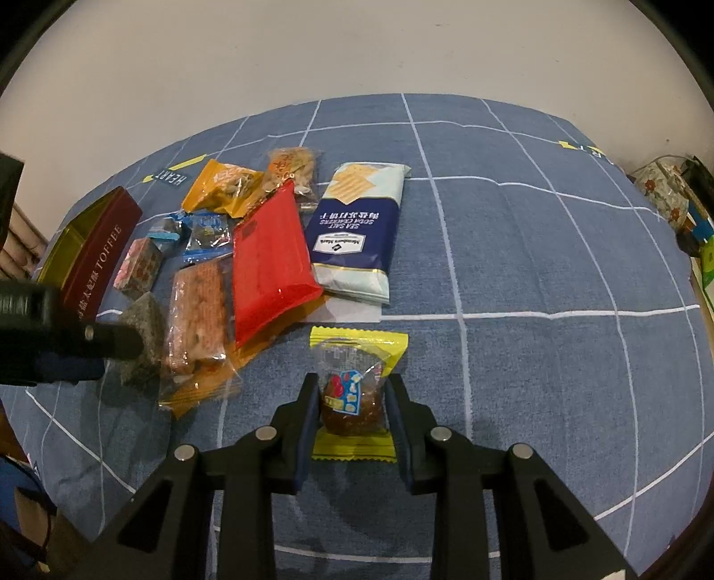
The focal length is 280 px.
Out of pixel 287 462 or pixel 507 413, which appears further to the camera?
pixel 507 413

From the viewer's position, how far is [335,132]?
0.867ft

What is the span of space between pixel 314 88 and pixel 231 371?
16.30 inches

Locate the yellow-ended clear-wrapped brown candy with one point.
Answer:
(353,393)

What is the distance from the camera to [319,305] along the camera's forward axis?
0.154 m

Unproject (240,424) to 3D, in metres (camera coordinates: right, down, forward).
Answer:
(-0.058, 0.060, 0.125)

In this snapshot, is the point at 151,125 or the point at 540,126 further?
the point at 151,125

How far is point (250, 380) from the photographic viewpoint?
137mm

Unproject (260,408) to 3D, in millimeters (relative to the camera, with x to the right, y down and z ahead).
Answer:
(-47, 51, 129)

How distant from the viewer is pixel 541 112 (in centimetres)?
27.8

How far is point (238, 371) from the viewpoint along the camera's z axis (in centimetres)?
14.0

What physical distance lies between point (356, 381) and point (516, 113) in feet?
1.400

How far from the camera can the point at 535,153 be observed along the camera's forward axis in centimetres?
21.5

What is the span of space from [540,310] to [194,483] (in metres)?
0.176

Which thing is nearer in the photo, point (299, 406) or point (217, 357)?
point (299, 406)

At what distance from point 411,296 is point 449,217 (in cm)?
7.2

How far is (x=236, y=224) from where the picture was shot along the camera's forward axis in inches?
7.54

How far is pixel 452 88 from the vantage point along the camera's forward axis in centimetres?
29.6
